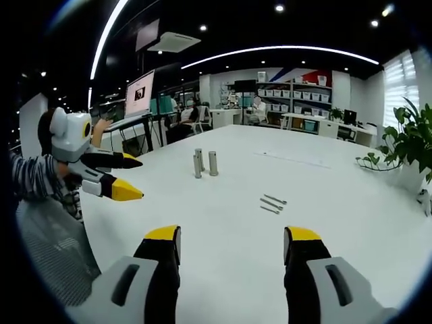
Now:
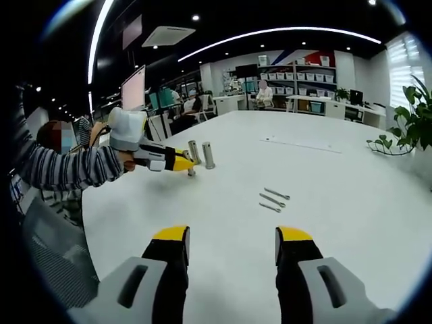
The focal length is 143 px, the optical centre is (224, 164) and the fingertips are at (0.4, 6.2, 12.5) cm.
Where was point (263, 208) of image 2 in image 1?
[264, 210]
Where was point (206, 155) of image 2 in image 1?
[211, 163]
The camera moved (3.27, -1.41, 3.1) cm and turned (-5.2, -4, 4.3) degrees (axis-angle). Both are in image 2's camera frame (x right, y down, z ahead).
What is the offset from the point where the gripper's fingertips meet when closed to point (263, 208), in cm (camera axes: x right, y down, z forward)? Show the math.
In image 1: (264, 210)
Lens distortion: too large to triangulate
Depth by eye ≈ 22.0 cm
Right of the camera ≈ 6.4 cm
Down from the camera ≈ 7.0 cm
Offset = (right, down, depth) - fingertips = (6.4, 7.0, 22.0) - (0.4, 6.2, 12.5) = (6.0, 0.8, 9.5) cm
Between the fingers? no
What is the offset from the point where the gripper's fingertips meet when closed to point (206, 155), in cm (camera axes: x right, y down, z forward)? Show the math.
In image 1: (211, 163)
Lens distortion: small
With the camera's turn undone = (211, 163) rotated by (5.2, 4, -4.3) degrees = (220, 151)
Disparity in x = 220 - 206 = 14 px
Pixels from centre = 220 - 224 = -4 px
Depth = (focal length × move right - pixels from centre × move ahead) / disparity = (143 × 3.27 - (-4) × 3.1) / 14 = (467.61 - (-12.4)) / 14 = 480.01 / 14 = 34.3 cm
Right of the camera = (x - centre x) × depth / focal length = (206 - 224) × 34.3 / 143 = -4.3 cm
Down from the camera = (y - centre y) × depth / focal length = (155 - 164) × 34.3 / 143 = -2.2 cm
Offset = (right, down, depth) - fingertips = (-4.3, -2.2, 34.3) - (0.4, 6.2, 12.5) = (-4.7, -8.4, 21.8) cm
Between the fingers? no
